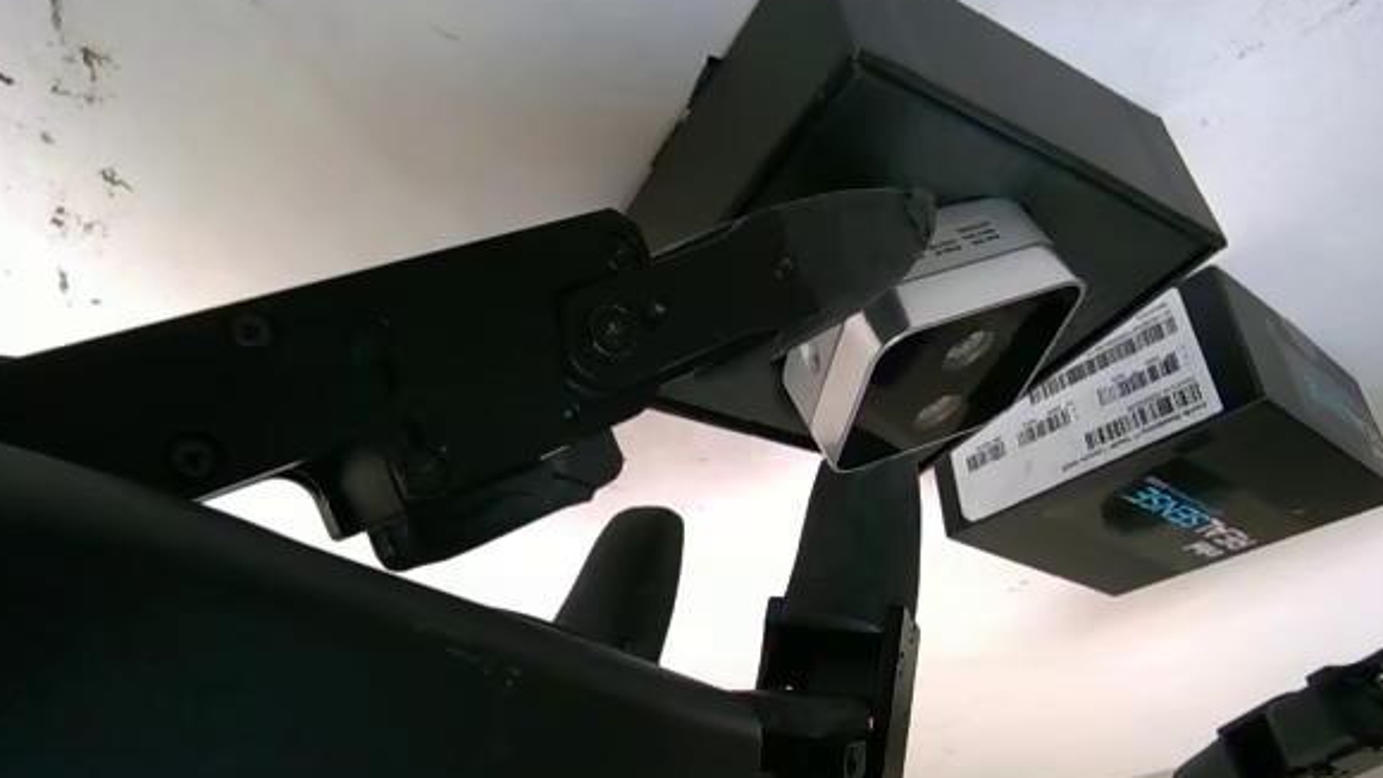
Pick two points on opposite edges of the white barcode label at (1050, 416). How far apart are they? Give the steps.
Real span: about 7.2 cm
Edges: (952, 461), (1200, 349)
Apparent span = sqrt((1200 - 952)^2 + (461 - 349)^2) = 272 px
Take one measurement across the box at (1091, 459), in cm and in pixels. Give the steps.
Real span: about 11.4 cm
Edges: (945, 513), (1340, 370)
Apparent span = sqrt((1340 - 945)^2 + (513 - 370)^2) = 420 px
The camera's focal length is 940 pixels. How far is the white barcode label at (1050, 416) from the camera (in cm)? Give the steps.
Distance from the camera = focal length * real span / apparent span = 940 * 7.2 / 272 = 24.9 cm
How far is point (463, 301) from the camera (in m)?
0.087
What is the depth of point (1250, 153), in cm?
19.7
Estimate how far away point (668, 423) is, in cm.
27.1
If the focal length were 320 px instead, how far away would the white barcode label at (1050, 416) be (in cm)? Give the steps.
Distance from the camera = focal length * real span / apparent span = 320 * 7.2 / 272 = 8.5 cm
